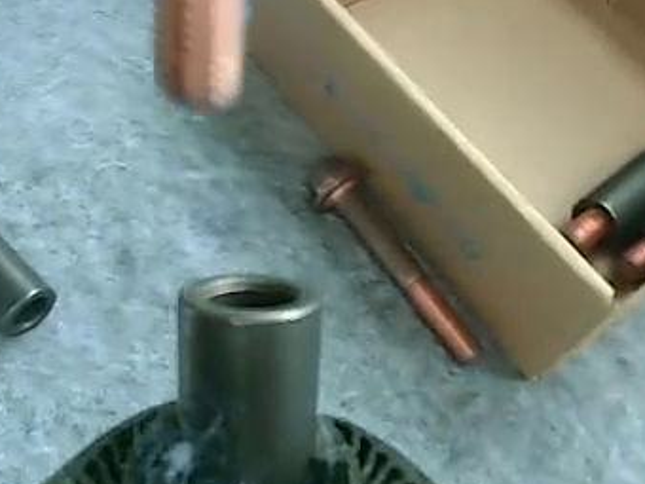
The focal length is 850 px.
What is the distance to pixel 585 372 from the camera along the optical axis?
262mm

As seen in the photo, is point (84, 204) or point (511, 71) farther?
point (511, 71)

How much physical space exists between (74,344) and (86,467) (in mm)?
140

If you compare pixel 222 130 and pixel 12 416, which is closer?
pixel 12 416

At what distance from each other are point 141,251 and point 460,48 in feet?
0.480

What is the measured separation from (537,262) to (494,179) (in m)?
0.025

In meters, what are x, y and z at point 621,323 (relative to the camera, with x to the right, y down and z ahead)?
(0.095, 0.026, 0.275)

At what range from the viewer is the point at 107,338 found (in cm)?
23.9

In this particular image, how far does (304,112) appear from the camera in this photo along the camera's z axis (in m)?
0.291

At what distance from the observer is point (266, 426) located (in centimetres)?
10.3

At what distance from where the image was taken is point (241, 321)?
100 millimetres

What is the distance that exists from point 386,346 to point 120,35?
14.4 centimetres

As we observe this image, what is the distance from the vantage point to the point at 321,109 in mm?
280

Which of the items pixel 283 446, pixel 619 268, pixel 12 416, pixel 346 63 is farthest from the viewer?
pixel 619 268

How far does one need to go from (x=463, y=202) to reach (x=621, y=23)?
0.492 ft

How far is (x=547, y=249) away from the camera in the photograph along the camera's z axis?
0.730ft

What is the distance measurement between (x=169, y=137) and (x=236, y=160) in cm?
2.3

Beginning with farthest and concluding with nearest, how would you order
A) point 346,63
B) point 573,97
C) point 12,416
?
point 573,97 → point 346,63 → point 12,416

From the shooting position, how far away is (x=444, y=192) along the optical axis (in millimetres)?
246

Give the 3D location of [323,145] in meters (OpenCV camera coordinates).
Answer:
(0.000, -0.033, 0.290)

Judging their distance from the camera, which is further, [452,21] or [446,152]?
[452,21]

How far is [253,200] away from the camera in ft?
0.895

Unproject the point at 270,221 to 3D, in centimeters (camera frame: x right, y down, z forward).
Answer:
(-1.7, -0.7, 27.0)
